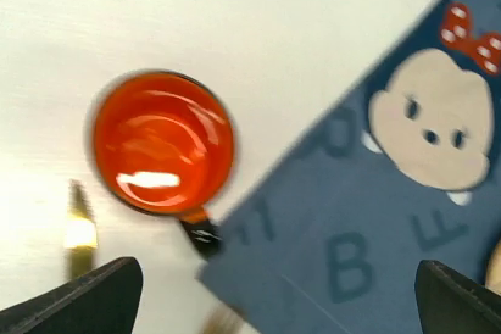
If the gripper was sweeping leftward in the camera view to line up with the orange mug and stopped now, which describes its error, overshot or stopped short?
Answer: stopped short
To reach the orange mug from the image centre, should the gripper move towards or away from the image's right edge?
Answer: away from
